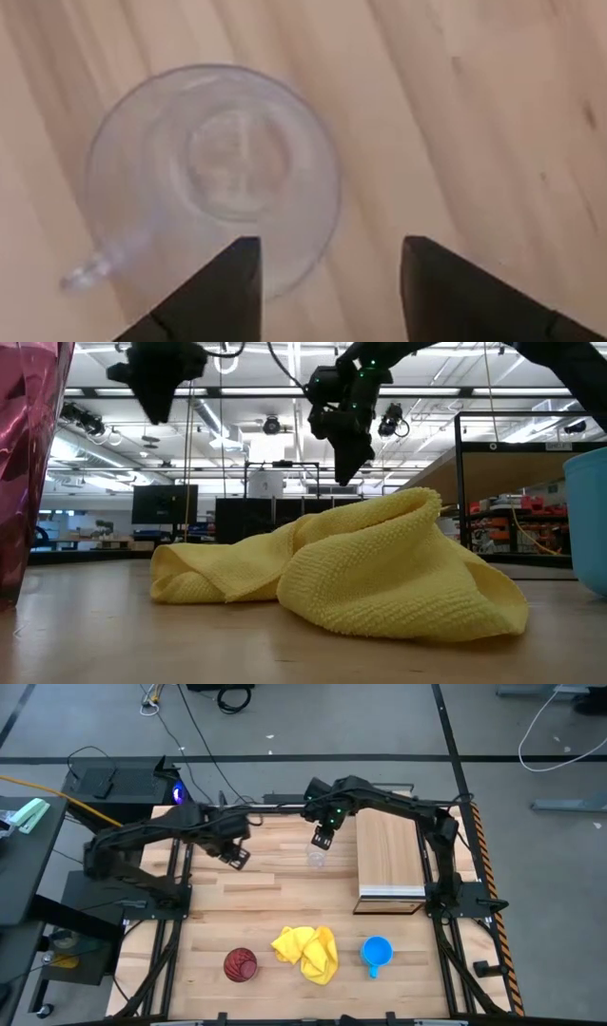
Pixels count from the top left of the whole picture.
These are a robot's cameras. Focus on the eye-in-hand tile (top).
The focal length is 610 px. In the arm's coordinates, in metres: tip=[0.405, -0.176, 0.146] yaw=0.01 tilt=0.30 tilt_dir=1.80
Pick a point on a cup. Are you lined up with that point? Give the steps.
Cup: at (218, 180)
Spot straight below the gripper: (332, 177)
Offset right in the image ≈ -0.047 m
Offset up in the image ≈ -0.002 m
Image right, in the arm's axes = (cos(yaw), sin(yaw)) = (cos(0.01), sin(0.01)) = (1.000, 0.010)
Image up, in the arm's axes = (-sin(yaw), cos(yaw)) = (-0.010, 1.000)
Move = offset right * image right + offset up * image up = -0.047 * (1.000, 0.010) + (-0.002) * (-0.010, 1.000) = (-0.047, -0.002) m
Goal = tip + move = (0.405, -0.176) + (-0.047, -0.002) = (0.358, -0.178) m
Distance to move = sqrt((-0.047)^2 + (-0.002)^2) = 0.047 m
Lined up (within 0.02 m)? 0.047 >= 0.02, so no
